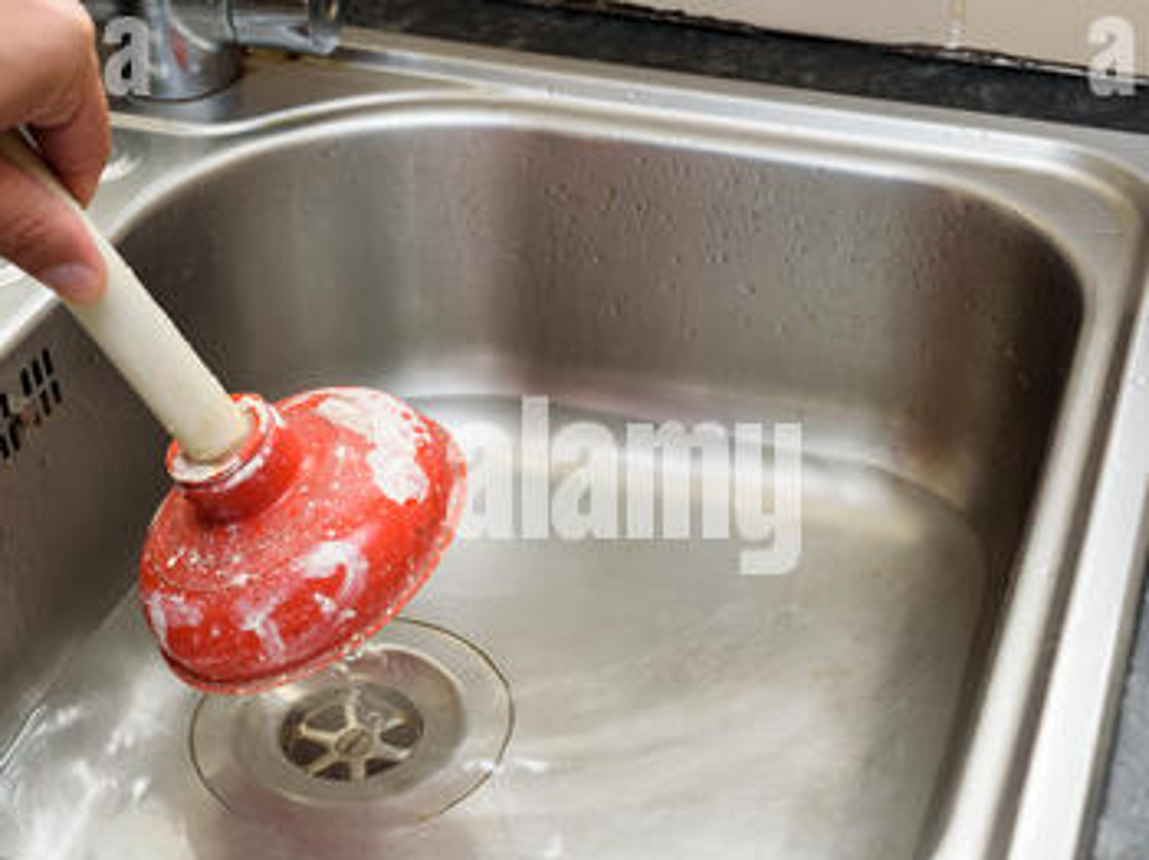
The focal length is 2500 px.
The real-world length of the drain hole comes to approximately 4.1 cm.
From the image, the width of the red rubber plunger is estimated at 8.9 cm.
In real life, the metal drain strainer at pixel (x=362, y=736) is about 9.1 cm long.
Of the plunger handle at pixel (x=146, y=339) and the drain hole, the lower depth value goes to the plunger handle.
